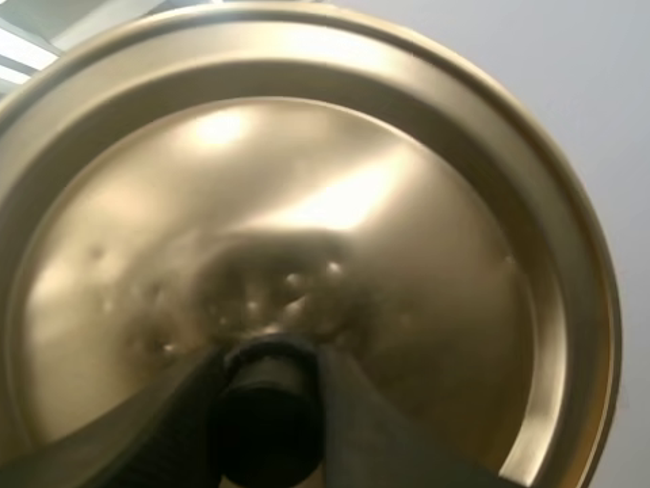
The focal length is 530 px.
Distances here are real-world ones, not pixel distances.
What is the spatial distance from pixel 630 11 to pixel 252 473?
0.433 m

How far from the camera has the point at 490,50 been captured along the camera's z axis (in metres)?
0.389

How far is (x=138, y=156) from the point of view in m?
0.146

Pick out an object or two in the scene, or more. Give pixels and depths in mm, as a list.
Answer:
- gold lid [260,239]: 144 mm

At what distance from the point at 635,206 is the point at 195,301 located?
0.389 m

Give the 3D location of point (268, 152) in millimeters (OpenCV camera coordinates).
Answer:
(-15, -25, 146)

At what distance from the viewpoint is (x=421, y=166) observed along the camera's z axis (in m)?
0.149

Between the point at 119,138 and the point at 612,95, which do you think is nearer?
the point at 119,138

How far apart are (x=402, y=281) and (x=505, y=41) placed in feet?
1.020

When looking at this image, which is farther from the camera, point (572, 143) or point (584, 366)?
point (572, 143)

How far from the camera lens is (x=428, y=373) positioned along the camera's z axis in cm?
15.0

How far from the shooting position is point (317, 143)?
0.147 m

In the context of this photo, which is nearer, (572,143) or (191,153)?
(191,153)

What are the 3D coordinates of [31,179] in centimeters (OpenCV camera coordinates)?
(-7.7, -1.7, 14.0)

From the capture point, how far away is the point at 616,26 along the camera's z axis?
39.0cm

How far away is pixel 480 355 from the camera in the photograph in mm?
151

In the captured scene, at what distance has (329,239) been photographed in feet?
0.477
